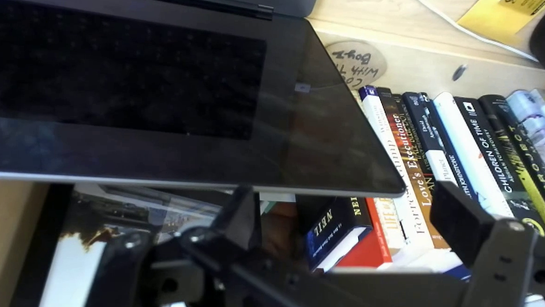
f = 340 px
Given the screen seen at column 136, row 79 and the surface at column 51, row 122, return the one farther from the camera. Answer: the screen seen at column 136, row 79
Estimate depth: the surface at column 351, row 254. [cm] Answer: 35.8 cm
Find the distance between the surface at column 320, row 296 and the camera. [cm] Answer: 7.5 cm
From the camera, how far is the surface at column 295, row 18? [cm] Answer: 34.7 cm
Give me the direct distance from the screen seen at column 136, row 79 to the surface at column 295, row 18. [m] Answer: 0.198 m
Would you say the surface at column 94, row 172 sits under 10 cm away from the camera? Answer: no
